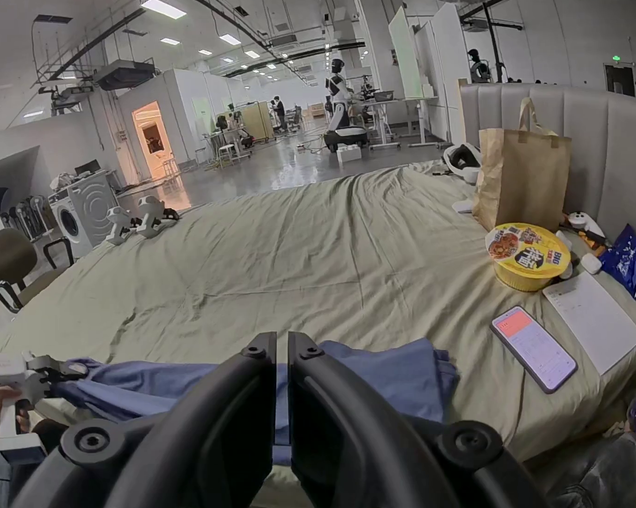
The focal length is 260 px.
deeper of the surface at (x=204, y=251) and the surface at (x=196, y=78): surface at (x=196, y=78)
the surface at (x=204, y=251) / the surface at (x=500, y=107) distance (feet): 3.7
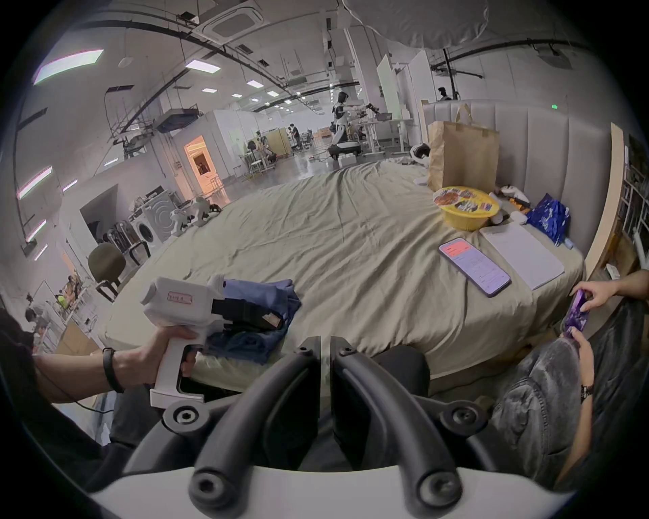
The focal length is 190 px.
deeper of the surface at (x=373, y=170) and the surface at (x=365, y=294): surface at (x=373, y=170)
the surface at (x=193, y=301) / the surface at (x=365, y=294) distance (feet): 0.9
